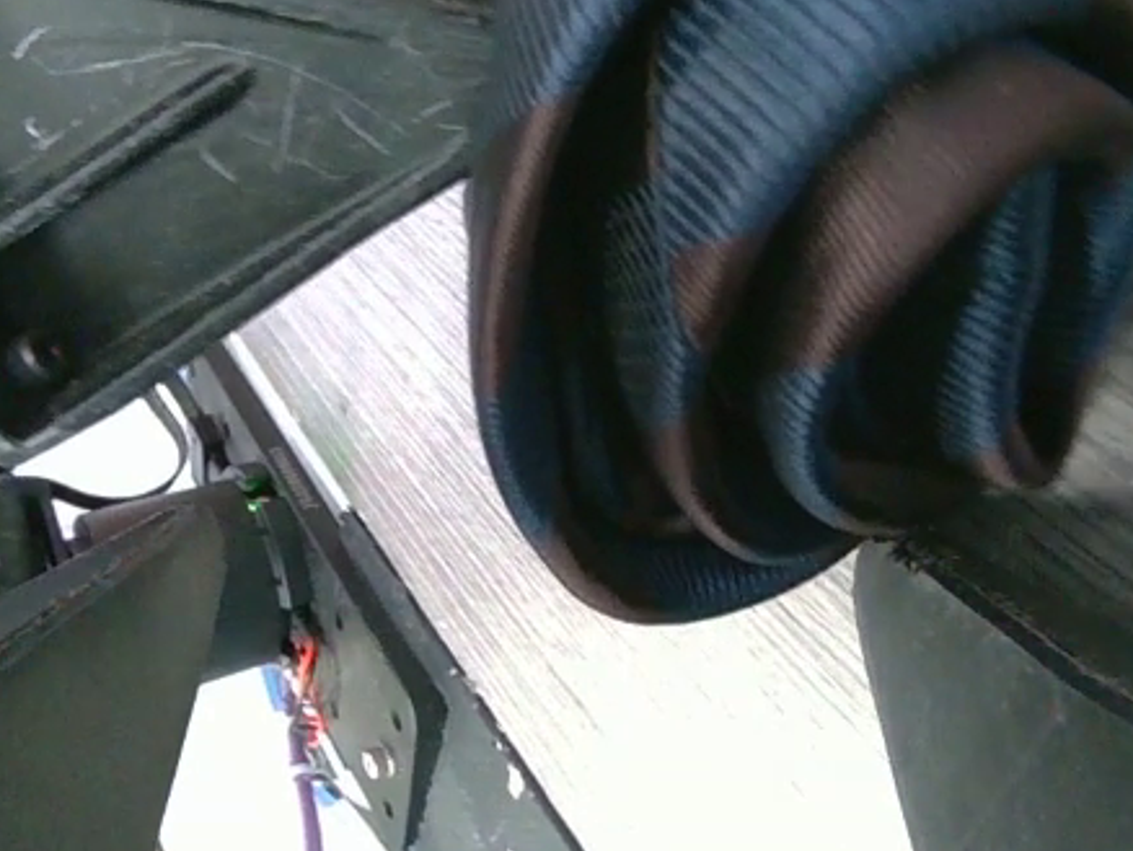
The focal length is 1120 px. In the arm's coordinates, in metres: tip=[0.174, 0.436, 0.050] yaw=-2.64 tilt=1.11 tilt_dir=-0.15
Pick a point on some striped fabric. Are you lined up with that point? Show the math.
Striped fabric: pixel (813, 187)
Spot straight below the gripper: (760, 479)
Error right in the picture ≈ 0.055 m
Error up in the picture ≈ 0.051 m
Picture right, in the arm's axes = (cos(yaw), sin(yaw)) = (cos(-2.64), sin(-2.64)) = (-0.877, -0.481)
Picture up, in the arm's axes = (-sin(yaw), cos(yaw)) = (0.481, -0.877)
Move = error right · picture right + error up · picture up = 0.055 · (-0.877, -0.481) + 0.051 · (0.481, -0.877) = (-0.024, -0.071) m
New position = tip + move = (0.174, 0.436) + (-0.024, -0.071) = (0.150, 0.365) m
Length of the move = √((-0.024)² + (-0.071)²) = 0.075 m
Lined up (within 0.02 m)? 0.075 ≥ 0.02, so no
